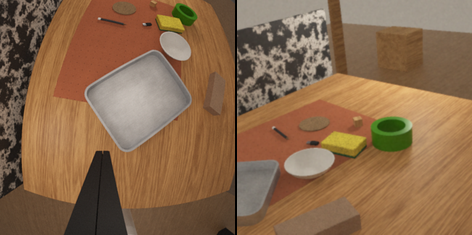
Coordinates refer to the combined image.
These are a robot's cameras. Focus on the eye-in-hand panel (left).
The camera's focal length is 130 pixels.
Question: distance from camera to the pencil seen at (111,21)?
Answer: 14.1 inches.

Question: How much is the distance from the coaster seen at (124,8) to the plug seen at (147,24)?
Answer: 4.9 inches.

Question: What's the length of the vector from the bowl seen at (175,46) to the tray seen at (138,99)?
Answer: 10.1 inches.

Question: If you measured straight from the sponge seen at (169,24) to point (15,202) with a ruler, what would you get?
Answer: 86.0 inches.

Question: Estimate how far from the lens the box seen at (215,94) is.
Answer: 13.3 inches.

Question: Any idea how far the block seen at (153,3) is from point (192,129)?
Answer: 20.7 inches.

